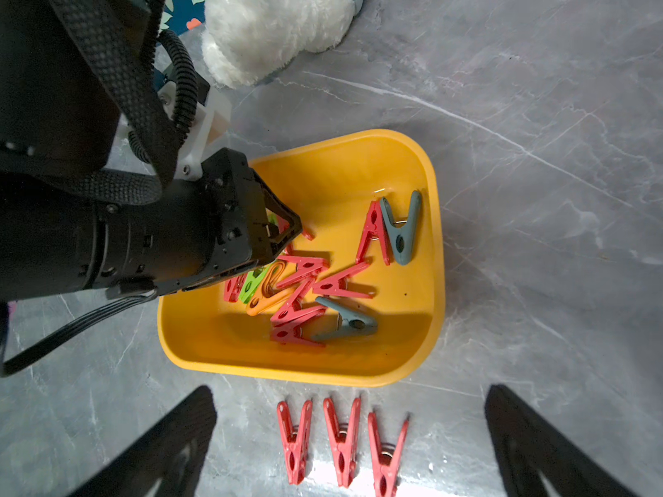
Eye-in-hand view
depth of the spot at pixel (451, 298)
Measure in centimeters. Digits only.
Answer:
21.5
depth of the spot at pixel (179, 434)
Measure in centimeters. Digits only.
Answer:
8.6
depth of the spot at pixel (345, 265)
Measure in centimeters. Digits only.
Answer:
25.6
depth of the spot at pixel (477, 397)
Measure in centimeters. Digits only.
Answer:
19.3
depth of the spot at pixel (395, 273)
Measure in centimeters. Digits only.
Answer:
23.5
